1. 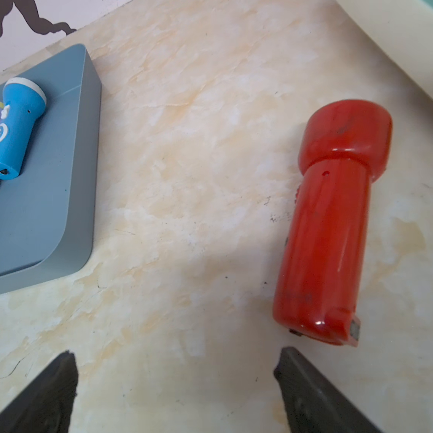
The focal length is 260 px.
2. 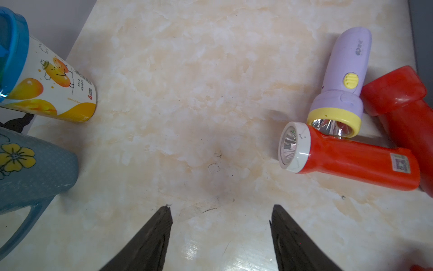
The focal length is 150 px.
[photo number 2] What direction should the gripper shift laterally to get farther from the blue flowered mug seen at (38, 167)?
right
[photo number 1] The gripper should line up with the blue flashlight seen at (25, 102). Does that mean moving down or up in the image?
up
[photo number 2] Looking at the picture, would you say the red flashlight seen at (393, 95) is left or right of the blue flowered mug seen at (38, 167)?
right
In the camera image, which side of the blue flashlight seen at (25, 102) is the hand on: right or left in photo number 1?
right
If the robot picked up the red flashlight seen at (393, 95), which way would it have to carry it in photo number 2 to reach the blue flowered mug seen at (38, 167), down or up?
down
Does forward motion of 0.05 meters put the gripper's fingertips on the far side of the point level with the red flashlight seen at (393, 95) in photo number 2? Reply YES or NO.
NO
